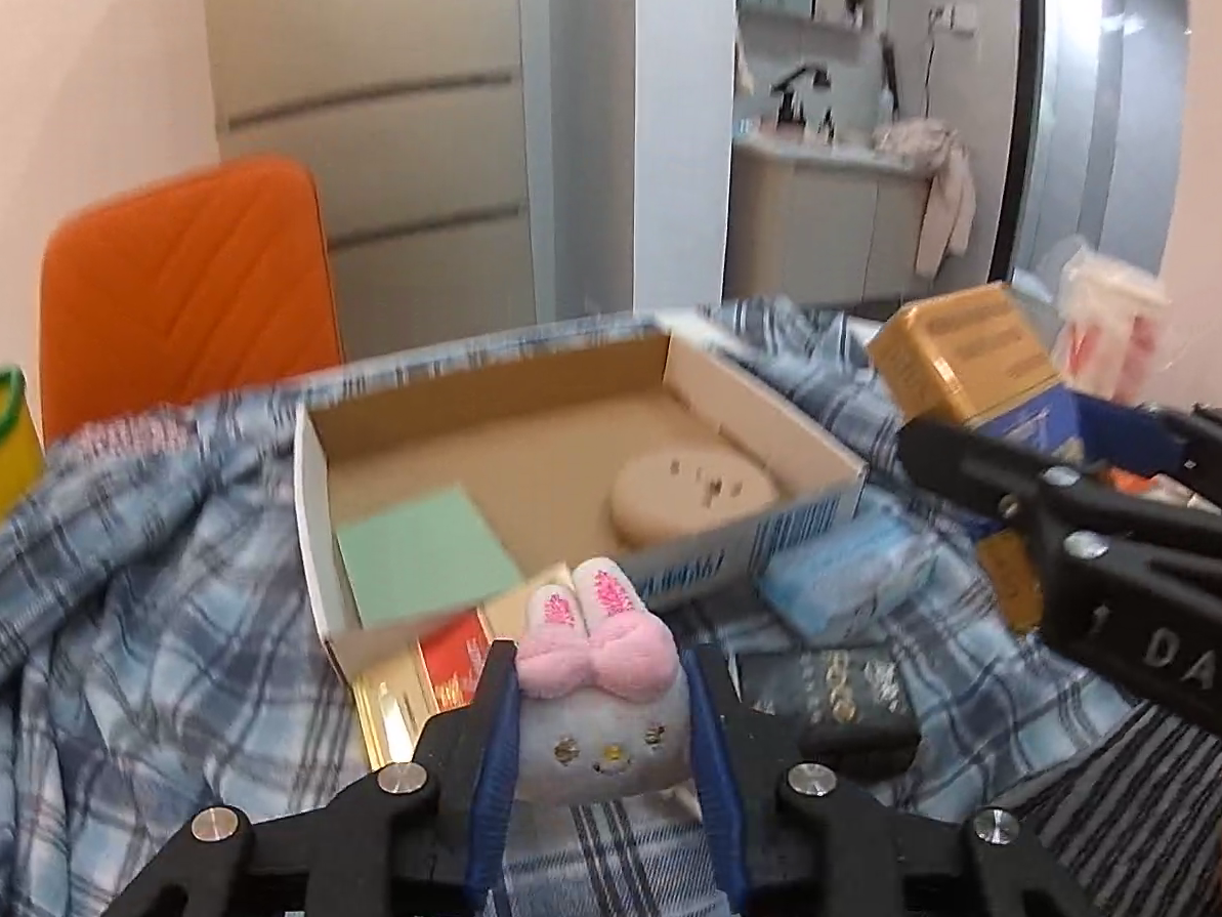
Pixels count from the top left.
If a depth map placed the pink bunny plush at the distance where the round beige disc really is, would the mapped distance for the pink bunny plush be too high or too low? Return JSON. -> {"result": "too high"}
With image rows numbered from the top starting at zero, is the row number of the pink bunny plush smaller than that of the round beige disc? Return JSON. -> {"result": "no"}
Moving at the same steady speed straight from the camera, which could the gripper reach last, the pink bunny plush or the round beige disc? Return JSON. -> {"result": "the round beige disc"}
